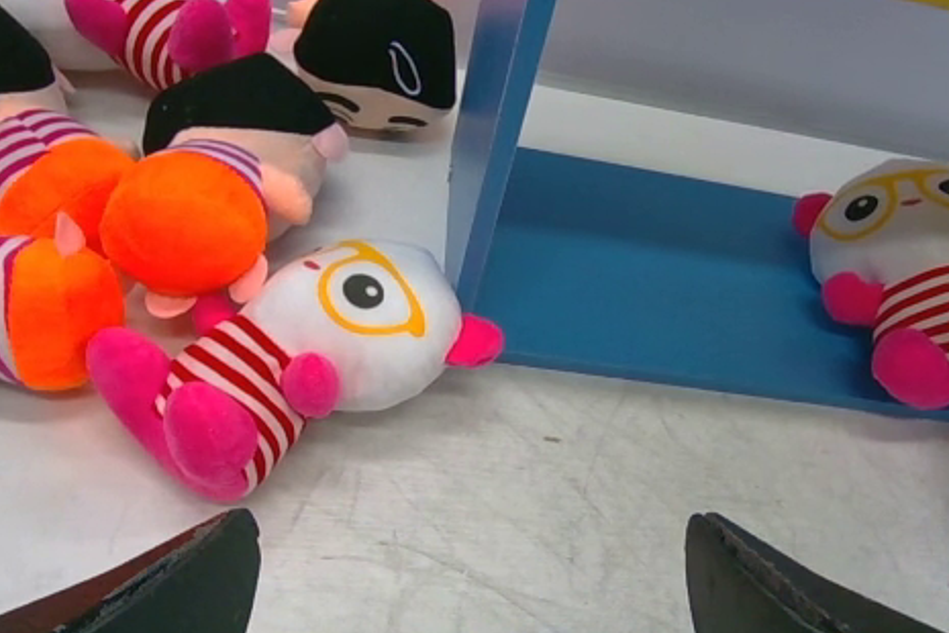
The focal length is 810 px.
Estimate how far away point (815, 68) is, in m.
0.69
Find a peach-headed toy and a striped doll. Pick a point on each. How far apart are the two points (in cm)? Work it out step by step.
Peach-headed toy: pixel (241, 139), depth ~ 44.4 cm
Striped doll: pixel (164, 33), depth ~ 50.7 cm
Gap in the image plane ~ 11.6 cm
Depth gap = 50.7 - 44.4 = 6.3 cm
Distance = sqrt(gap in the image plane**2 + depth gap**2) = sqrt(11.6**2 + 6.3**2) = 13.2 cm
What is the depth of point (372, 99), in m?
0.55
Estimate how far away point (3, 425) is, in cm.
41.6
